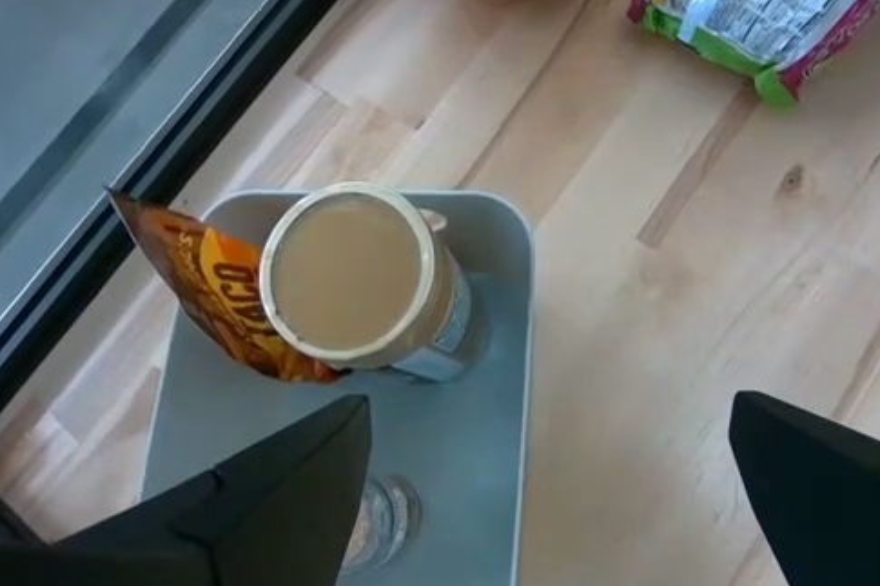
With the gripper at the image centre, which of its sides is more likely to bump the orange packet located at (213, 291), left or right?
left
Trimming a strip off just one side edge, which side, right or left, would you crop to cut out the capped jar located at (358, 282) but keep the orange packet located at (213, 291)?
right
